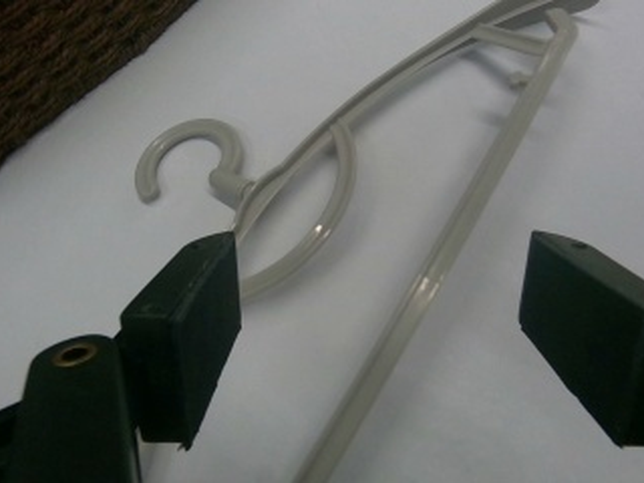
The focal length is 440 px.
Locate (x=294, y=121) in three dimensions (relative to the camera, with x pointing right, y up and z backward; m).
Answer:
(-0.016, 0.071, -0.259)

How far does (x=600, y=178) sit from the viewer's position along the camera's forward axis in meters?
0.21

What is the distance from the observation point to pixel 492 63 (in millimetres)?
253

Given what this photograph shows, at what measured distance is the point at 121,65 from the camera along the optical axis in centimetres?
30.4

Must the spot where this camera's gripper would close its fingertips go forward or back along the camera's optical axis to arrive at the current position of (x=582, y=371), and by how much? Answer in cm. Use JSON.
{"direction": "back", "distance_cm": 3.3}

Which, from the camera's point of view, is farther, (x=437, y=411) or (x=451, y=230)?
(x=451, y=230)

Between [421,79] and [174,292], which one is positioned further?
[421,79]

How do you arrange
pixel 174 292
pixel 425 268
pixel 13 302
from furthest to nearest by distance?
pixel 13 302
pixel 425 268
pixel 174 292

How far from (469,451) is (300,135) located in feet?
0.59

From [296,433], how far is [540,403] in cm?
10.1

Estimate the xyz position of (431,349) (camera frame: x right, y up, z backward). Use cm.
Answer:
(4.8, -4.7, -19.0)

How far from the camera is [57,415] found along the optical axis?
55mm

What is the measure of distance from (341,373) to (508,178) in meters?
0.13

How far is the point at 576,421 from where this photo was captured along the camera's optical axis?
169mm

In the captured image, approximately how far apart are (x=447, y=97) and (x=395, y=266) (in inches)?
4.27

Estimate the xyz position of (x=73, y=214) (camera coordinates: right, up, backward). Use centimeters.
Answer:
(-14.3, 1.6, -25.6)

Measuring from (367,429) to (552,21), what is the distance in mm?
225

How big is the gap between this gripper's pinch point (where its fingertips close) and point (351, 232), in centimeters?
11.0

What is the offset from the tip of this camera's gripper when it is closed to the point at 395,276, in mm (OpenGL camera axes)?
(22, -10, -95)

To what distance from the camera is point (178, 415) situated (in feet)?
0.23

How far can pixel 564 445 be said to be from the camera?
0.544 ft

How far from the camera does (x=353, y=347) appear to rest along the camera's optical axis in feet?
0.64

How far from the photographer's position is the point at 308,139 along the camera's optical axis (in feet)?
0.78

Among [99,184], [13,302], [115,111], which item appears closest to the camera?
[13,302]

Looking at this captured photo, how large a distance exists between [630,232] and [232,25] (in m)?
0.28

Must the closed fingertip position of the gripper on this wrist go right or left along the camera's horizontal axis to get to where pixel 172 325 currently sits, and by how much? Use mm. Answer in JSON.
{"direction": "left", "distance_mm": 36}
